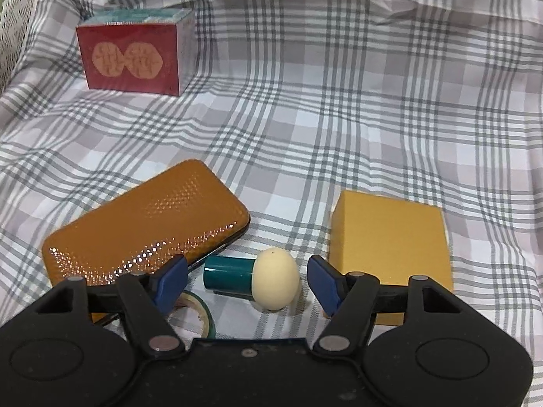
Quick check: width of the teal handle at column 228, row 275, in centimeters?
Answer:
Around 3 cm, I'd say.
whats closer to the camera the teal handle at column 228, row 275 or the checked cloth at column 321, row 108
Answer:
The closer one is the teal handle.
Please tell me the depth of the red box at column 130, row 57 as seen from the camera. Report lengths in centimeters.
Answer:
29 cm or so.
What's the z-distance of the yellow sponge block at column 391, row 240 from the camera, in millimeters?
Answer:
171 mm from the camera.
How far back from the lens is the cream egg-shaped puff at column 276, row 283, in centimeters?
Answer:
The camera is 16 cm from the cream egg-shaped puff at column 276, row 283.
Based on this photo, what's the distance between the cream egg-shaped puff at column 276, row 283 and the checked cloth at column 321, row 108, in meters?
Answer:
0.22 m or so.
